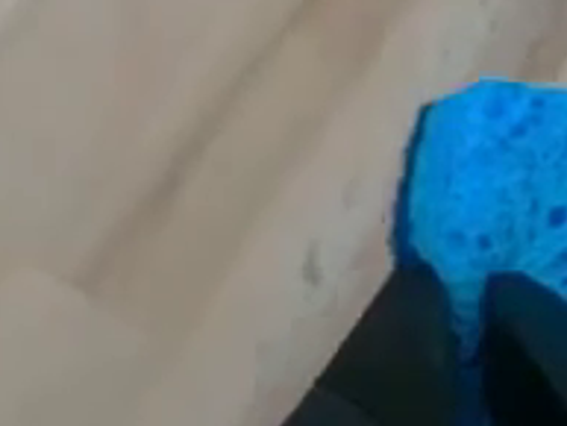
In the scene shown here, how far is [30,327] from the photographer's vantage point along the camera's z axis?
23.6cm

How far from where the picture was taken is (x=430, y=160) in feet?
0.36

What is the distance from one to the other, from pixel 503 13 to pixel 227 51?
0.252ft

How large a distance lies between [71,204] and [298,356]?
0.230 ft

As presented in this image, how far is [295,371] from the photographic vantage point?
0.737 ft

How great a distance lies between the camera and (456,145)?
4.25 inches

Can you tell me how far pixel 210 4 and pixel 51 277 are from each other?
86mm

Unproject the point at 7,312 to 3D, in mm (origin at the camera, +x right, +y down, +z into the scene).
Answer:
(-65, 23, 237)

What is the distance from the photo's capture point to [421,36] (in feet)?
0.84

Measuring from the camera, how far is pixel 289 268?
9.24 inches

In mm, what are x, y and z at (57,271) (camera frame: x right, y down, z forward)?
(-54, 14, 240)

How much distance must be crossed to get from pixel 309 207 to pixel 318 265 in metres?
0.02

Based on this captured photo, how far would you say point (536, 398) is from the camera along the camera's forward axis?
8.0cm

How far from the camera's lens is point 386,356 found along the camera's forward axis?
0.08 m

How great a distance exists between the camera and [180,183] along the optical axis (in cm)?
24.6

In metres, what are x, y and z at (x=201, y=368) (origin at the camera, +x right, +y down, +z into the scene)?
(-0.018, 0.036, 0.227)
